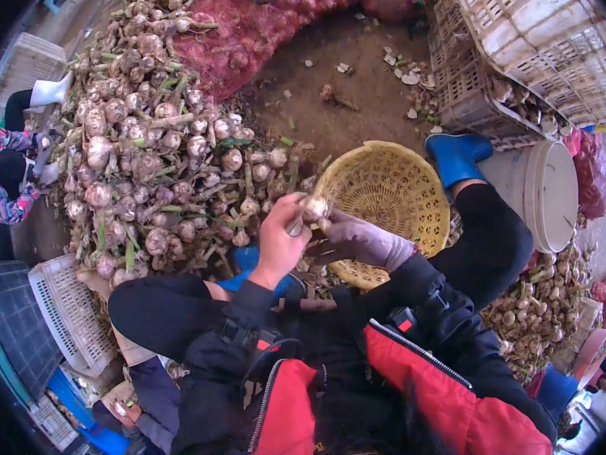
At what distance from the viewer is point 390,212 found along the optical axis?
622 millimetres

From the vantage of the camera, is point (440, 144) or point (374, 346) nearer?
point (374, 346)

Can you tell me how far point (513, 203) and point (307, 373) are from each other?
578 mm

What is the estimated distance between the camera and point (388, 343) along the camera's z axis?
222 mm

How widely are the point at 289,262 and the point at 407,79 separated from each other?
0.666 meters

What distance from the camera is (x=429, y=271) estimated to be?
297 millimetres

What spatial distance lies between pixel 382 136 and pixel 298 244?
18.76 inches

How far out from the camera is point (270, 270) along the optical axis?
0.325 m

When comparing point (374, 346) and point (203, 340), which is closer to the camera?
point (374, 346)

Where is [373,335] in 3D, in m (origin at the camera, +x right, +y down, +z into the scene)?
(0.083, 0.130, 0.249)

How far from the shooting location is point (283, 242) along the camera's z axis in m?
0.329

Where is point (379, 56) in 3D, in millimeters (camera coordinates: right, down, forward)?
(241, -548, 570)

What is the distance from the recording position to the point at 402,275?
12.87 inches

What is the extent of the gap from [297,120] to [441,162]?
0.412 m

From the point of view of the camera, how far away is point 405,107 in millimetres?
595

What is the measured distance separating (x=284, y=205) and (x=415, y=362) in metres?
0.265

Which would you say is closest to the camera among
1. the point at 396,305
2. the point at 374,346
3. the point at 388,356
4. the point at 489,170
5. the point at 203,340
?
the point at 388,356

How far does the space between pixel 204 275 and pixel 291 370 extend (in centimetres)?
57.3

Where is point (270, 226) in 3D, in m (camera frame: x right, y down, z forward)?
(-0.047, -0.001, 0.329)

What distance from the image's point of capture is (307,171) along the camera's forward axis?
64.7 centimetres

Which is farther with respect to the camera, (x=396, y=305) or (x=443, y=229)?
(x=443, y=229)

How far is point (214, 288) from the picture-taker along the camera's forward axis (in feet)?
1.400

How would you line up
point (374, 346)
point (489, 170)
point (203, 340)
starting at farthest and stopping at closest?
1. point (489, 170)
2. point (203, 340)
3. point (374, 346)
